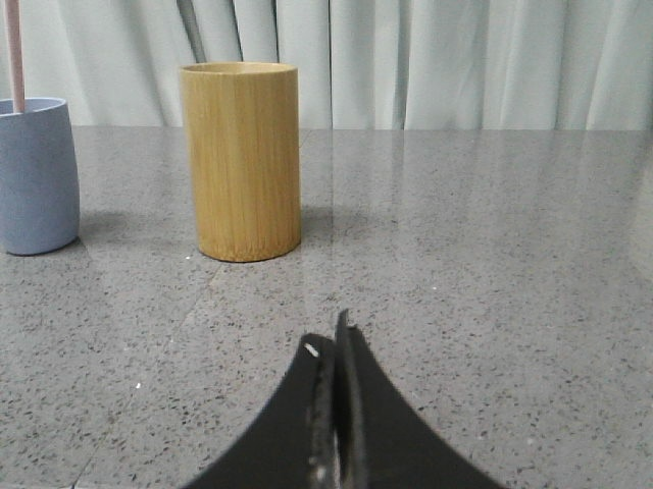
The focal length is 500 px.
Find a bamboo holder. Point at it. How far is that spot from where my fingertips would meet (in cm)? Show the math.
Where the fingertips would meet: pixel (336, 370), depth ≈ 11.7 cm
Bamboo holder: pixel (241, 124), depth ≈ 32.2 cm
Ahead = object depth - fingertip depth = 32.2 - 11.7 = 20.5 cm
Right of the fingertips ≈ -5.5 cm
Down from the fingertips ≈ -10.1 cm
Total distance = √(ahead² + right² + down²) = √(20.5² + (-5.5)² + (-10.1)²) = 23.5 cm
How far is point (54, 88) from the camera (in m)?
0.789
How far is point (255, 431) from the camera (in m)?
0.075
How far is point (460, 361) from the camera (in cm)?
25.7
